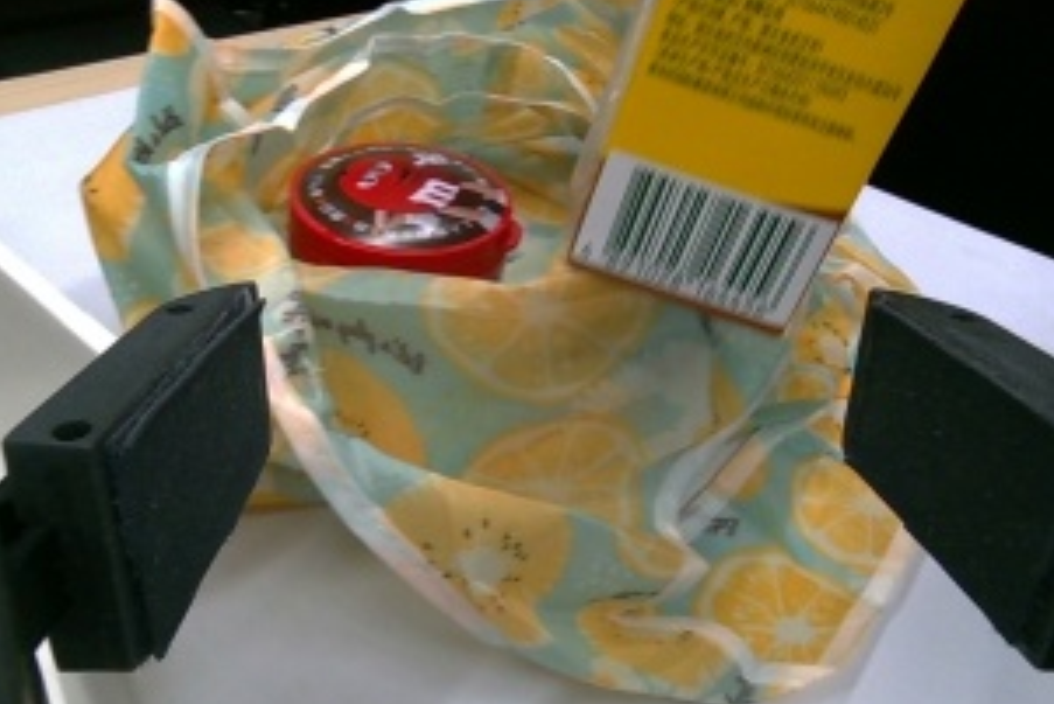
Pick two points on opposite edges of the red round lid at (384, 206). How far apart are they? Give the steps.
Physical size ≈ 6.4 cm
Opposite edges: (287, 198), (518, 218)
Size in the image = √((518 - 287)² + (218 - 198)²) = 232 px
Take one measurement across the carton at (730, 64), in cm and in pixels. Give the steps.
Physical size ≈ 4.1 cm
Opposite edges: (635, 29), (895, 125)
Size in the image = √((895 - 635)² + (125 - 29)²) = 277 px
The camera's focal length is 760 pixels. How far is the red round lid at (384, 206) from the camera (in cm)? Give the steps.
Depth = focal length · physical size / size in the image = 760 · 6.4 / 232 = 21.0 cm
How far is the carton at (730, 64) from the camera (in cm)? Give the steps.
Depth = focal length · physical size / size in the image = 760 · 4.1 / 277 = 11.2 cm
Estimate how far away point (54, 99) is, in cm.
43.5
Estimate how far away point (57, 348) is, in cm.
15.4
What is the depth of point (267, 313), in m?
0.163
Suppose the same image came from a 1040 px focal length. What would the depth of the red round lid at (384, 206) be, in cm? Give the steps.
Depth = focal length · physical size / size in the image = 1040 · 6.4 / 232 = 28.7 cm
